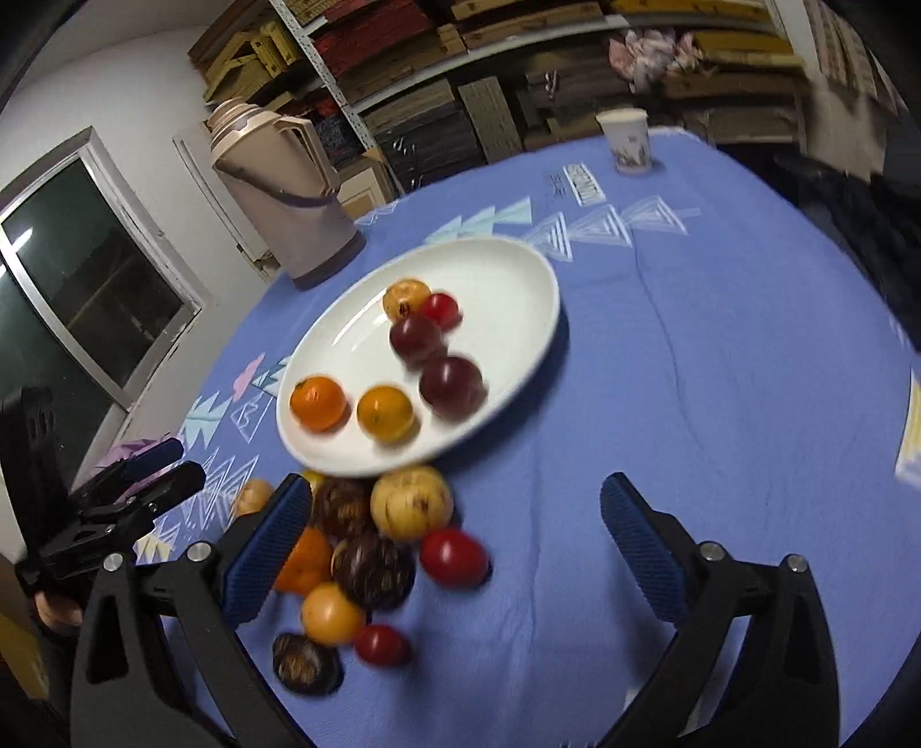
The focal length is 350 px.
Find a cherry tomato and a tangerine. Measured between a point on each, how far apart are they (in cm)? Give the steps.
Cherry tomato: pixel (439, 307), depth ≈ 27.9 cm
Tangerine: pixel (318, 401), depth ≈ 25.5 cm
Gap across the image ≈ 11.8 cm
Depth gap = 27.9 - 25.5 = 2.4 cm
Total distance = √(gap across the image² + depth gap²) = √(11.8² + 2.4²) = 12.0 cm
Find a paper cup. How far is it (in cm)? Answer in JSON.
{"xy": [625, 128], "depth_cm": 32.5}
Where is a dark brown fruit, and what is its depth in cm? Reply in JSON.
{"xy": [375, 569], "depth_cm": 15.6}
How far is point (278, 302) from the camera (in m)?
0.600
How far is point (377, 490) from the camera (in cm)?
18.1
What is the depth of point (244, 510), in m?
0.218
